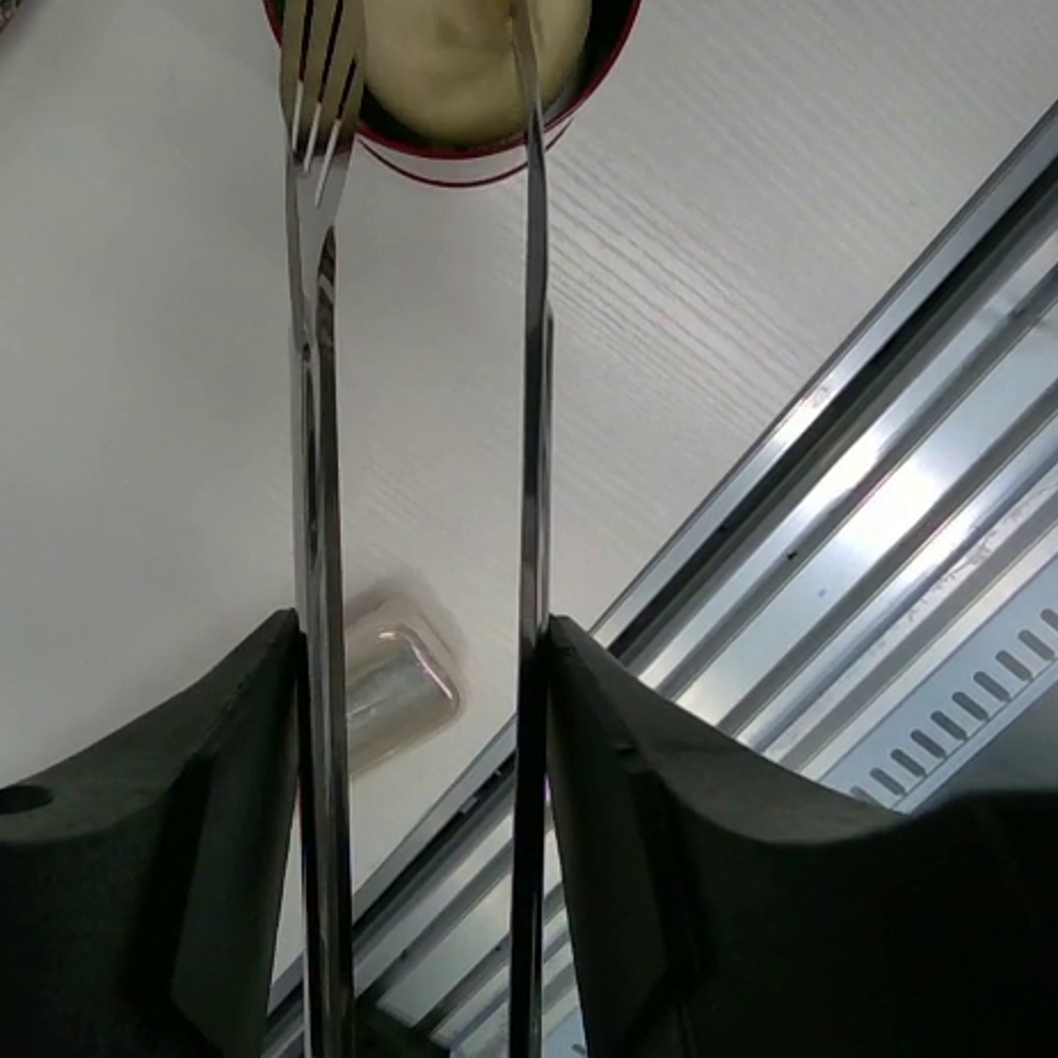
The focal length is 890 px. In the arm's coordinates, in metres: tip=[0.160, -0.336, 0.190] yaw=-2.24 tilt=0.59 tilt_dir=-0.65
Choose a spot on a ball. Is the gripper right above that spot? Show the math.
Ball: pixel (437, 53)
Going straight down, the gripper lands at: (443, 434)
Offset right in the image ≈ -0.001 m
Offset up in the image ≈ 0.105 m
Image right, in the arm's axes = (cos(yaw), sin(yaw)) = (cos(-2.24), sin(-2.24)) = (-0.620, -0.784)
Image up, in the arm's axes = (-sin(yaw), cos(yaw)) = (0.784, -0.620)
Move = offset right × image right + offset up × image up = -0.001 × (-0.620, -0.784) + 0.105 × (0.784, -0.620) = (0.083, -0.064) m
Target = tip + move = (0.160, -0.336) + (0.083, -0.064) = (0.243, -0.400) m
Distance to move = √(0.083² + (-0.064)²) = 0.105 m
Lined up (within 0.02 m)? 0.105 ≥ 0.02, so no
